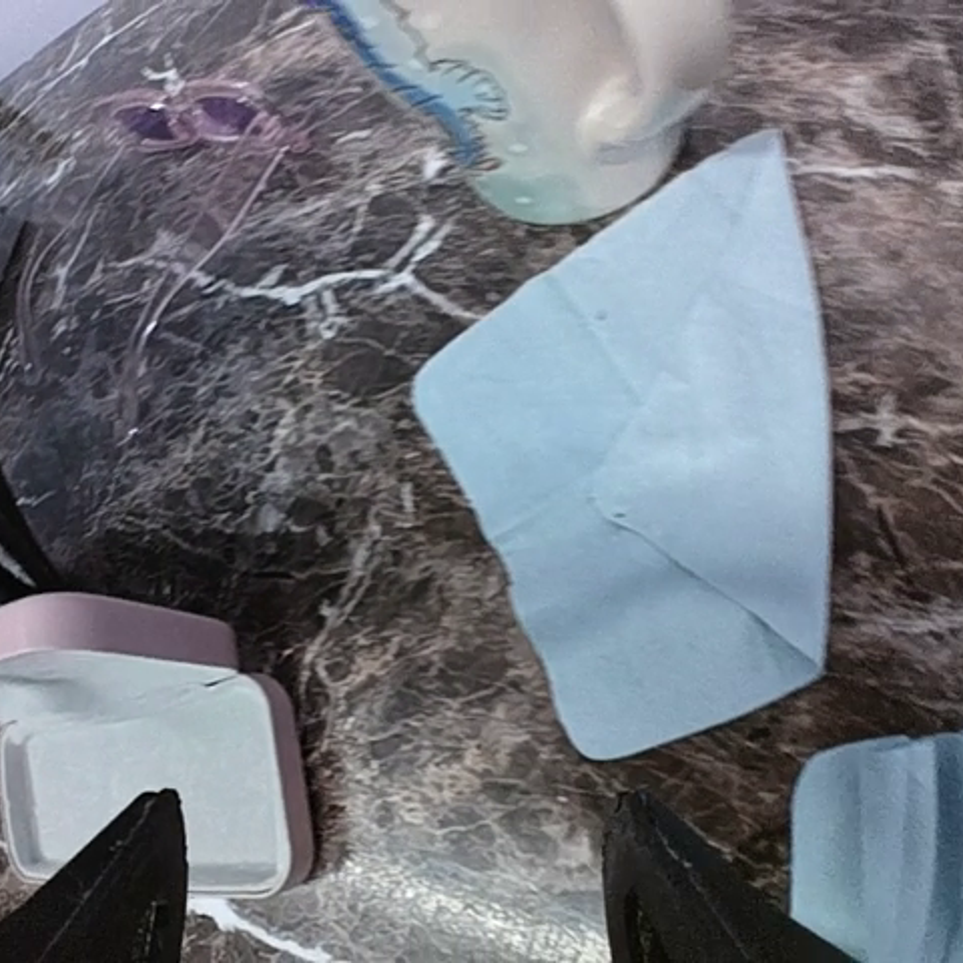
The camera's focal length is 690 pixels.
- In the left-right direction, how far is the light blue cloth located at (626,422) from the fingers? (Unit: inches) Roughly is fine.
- Right: 2 inches.
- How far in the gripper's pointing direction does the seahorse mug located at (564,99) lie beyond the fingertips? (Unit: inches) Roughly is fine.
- 4 inches.
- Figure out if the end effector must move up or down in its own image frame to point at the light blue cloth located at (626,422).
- Up.
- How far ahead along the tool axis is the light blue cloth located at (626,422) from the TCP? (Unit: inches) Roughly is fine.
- 4 inches.
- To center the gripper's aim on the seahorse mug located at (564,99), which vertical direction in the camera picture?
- Up.
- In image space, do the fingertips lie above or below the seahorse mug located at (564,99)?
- Below.
